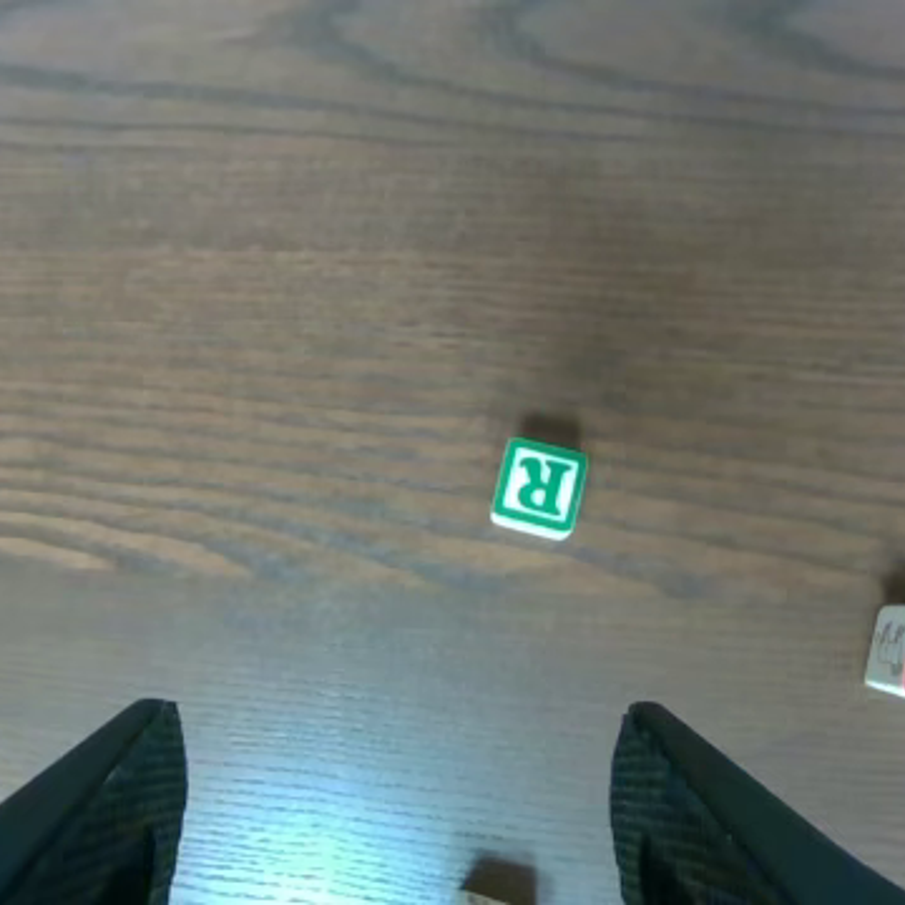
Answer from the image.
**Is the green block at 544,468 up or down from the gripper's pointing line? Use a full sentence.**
To aim directly at the green block at 544,468, the end effector must shift, in its own frame, down.

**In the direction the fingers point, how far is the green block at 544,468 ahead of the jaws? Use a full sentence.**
The green block at 544,468 lies ahead of the gripper tips, along the gripper axis, by 19.2 centimeters.

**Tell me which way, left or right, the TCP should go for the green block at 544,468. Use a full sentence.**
With the gripper as reference, the green block at 544,468 sits to the right.

